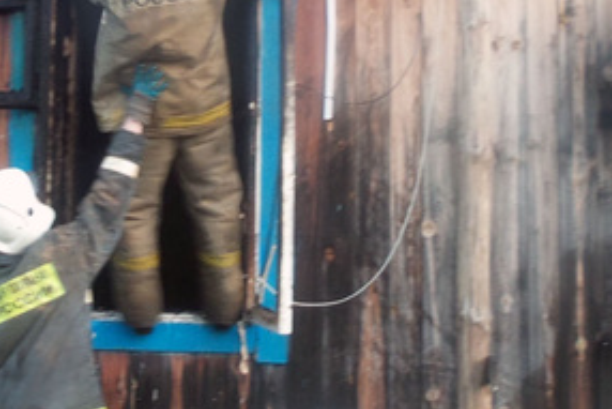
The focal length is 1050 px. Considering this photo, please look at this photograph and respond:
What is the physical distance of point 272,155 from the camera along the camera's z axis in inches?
178

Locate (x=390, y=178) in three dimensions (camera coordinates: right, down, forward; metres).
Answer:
(0.36, -0.11, 4.55)

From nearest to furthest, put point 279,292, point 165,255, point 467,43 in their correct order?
1. point 467,43
2. point 279,292
3. point 165,255

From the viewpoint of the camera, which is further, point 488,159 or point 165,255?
point 165,255

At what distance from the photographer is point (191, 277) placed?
6580mm

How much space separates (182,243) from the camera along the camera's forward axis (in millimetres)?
6592

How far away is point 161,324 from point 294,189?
845 mm

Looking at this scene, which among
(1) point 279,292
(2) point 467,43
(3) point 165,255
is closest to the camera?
(2) point 467,43

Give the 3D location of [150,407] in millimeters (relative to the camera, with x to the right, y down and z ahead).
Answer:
(-685, 892, 4606)

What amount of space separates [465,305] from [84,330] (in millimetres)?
1419

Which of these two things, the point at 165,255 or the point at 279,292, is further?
the point at 165,255

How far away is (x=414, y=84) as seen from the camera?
14.9 feet

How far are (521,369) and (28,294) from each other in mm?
2074

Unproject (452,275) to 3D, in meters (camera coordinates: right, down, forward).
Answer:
(0.61, 0.29, 4.51)

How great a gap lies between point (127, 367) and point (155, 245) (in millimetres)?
580

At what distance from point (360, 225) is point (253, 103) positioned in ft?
2.31

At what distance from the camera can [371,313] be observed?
14.9 feet

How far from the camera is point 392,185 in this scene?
4549mm

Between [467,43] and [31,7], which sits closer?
[467,43]

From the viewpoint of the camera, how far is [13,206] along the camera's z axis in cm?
383

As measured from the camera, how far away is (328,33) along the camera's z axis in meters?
4.52

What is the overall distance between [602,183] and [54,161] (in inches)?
93.6

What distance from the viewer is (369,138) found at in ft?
15.0
